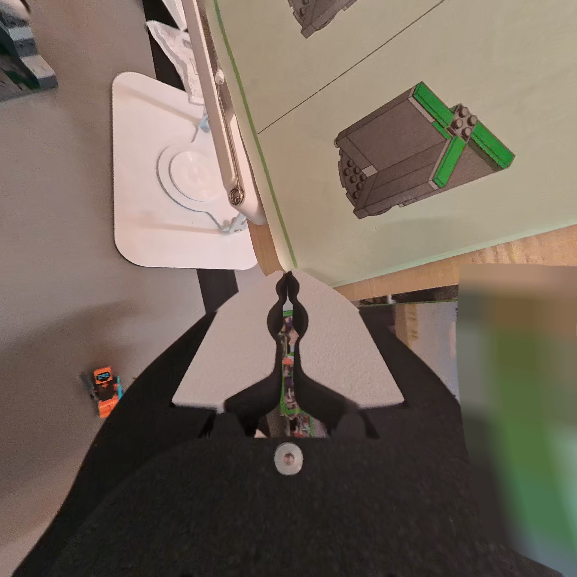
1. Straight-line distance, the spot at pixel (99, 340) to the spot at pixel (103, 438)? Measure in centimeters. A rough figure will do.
Roughly 23cm.
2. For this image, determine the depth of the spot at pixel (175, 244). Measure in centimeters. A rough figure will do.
28cm or so.
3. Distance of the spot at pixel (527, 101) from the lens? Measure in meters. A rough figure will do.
The spot at pixel (527, 101) sits about 0.09m away.
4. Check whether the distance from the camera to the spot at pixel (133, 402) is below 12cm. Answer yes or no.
Yes
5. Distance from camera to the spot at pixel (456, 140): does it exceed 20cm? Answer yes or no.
No
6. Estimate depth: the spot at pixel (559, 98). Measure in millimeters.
About 84mm.
